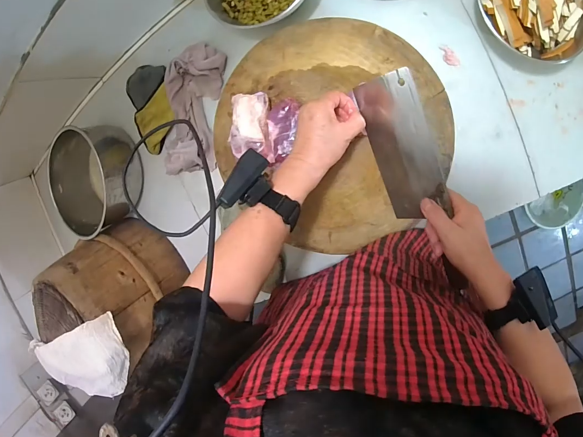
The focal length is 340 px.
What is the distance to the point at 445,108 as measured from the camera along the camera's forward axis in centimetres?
41.2

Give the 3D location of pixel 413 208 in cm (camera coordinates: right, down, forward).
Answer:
(16.3, -1.3, 42.6)

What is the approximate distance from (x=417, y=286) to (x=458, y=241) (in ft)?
0.249

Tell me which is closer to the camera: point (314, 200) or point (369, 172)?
point (369, 172)

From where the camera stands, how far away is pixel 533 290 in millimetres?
290

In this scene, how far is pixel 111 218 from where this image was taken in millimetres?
612

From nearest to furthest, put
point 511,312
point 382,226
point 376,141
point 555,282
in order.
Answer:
point 511,312 < point 376,141 < point 382,226 < point 555,282

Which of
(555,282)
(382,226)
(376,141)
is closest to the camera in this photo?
(376,141)

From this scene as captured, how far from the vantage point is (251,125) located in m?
0.475

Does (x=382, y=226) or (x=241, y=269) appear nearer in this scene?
(x=241, y=269)

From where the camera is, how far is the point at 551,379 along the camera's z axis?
10.72 inches

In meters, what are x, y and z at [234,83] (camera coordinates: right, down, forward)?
(-0.098, -0.213, 0.501)

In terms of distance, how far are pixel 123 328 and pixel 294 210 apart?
0.392 m

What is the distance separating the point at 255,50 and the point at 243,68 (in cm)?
3.4

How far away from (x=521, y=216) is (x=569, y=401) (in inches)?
43.31

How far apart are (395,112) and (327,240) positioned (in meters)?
0.231

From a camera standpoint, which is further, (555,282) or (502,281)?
(555,282)

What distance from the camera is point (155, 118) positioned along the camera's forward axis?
0.610 metres

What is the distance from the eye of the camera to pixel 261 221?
0.367m

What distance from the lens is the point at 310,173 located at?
1.285 ft

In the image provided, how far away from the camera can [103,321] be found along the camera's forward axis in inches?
18.93

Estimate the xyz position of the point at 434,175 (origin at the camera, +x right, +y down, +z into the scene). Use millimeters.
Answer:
(172, -52, 377)

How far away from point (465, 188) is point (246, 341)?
0.424m
